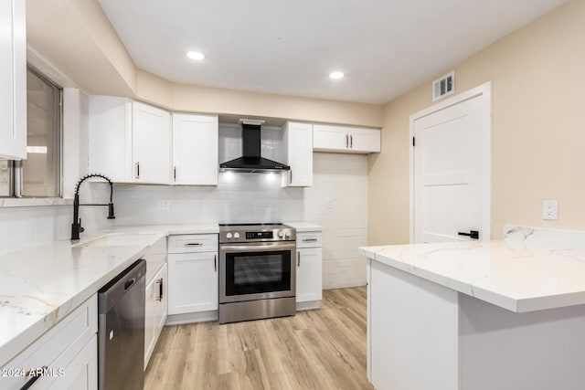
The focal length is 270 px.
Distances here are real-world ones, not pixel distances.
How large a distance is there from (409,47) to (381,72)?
0.46 m

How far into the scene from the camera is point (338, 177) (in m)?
3.80

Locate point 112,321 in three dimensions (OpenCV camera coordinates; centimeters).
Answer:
(-79, 56, 120)

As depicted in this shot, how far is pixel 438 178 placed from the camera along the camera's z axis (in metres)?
2.62

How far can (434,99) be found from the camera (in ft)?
8.69

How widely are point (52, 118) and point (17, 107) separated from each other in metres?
1.38

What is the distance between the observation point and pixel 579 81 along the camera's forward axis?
159 centimetres

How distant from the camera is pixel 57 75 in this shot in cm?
199

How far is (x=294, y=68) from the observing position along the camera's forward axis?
2.52 m

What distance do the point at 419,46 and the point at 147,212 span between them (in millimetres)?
3110

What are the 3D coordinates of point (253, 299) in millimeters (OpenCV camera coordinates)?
(-399, 1070, 2803)

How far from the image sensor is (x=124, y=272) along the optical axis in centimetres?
142

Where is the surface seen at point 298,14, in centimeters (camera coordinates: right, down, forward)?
(4, -118, 178)

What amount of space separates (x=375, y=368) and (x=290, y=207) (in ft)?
7.30

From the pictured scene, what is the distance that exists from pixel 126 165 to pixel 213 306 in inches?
62.4

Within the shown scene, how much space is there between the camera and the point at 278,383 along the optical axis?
73.0 inches

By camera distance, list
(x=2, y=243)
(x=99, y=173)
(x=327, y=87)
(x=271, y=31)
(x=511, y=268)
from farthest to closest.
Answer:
(x=327, y=87)
(x=99, y=173)
(x=271, y=31)
(x=2, y=243)
(x=511, y=268)

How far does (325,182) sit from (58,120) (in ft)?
9.32

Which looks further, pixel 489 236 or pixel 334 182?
pixel 334 182

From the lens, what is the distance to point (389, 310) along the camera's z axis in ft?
4.88

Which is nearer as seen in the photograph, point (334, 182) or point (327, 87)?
point (327, 87)

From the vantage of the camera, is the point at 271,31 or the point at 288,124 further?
the point at 288,124

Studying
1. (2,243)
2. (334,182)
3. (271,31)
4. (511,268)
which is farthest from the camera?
(334,182)
